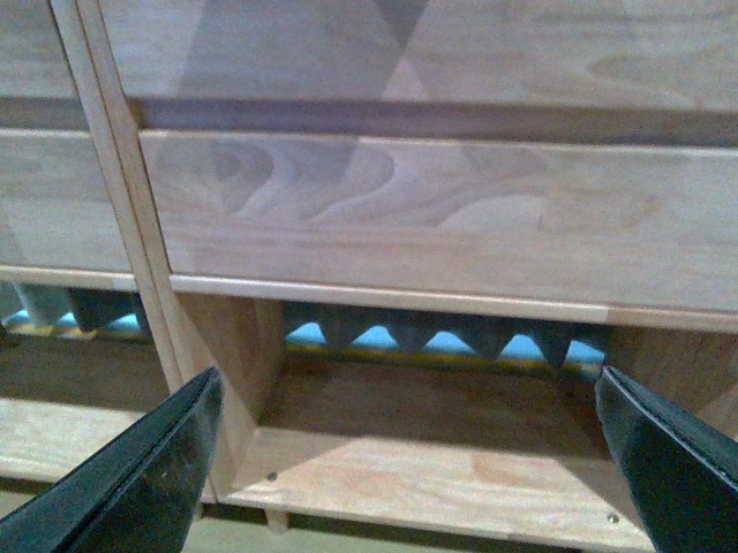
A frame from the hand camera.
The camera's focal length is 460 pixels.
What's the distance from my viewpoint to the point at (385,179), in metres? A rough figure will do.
0.35 metres.
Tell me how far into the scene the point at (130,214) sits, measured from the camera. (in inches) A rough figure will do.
16 inches.
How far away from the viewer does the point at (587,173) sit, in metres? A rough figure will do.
0.33 metres.
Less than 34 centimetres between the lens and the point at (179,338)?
No.
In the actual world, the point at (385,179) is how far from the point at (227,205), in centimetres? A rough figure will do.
14 centimetres.
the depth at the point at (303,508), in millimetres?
596 millimetres.
